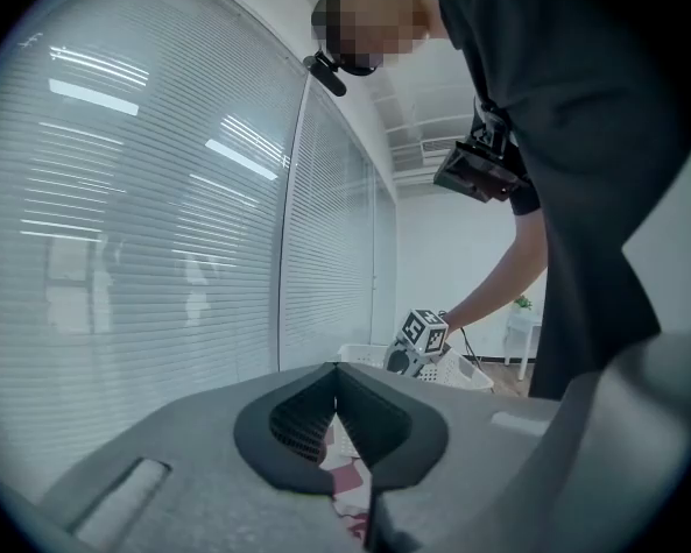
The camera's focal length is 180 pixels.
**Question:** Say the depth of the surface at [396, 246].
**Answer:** Maybe 276.7 centimetres.

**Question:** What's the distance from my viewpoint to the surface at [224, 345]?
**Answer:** Roughly 46.2 centimetres.

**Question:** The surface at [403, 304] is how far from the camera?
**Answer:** Roughly 270.3 centimetres.

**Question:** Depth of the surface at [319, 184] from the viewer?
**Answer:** It's 104.2 centimetres away.

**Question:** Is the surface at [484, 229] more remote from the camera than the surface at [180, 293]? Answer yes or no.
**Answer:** yes

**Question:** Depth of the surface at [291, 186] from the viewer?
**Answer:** Roughly 79.7 centimetres from the viewpoint.

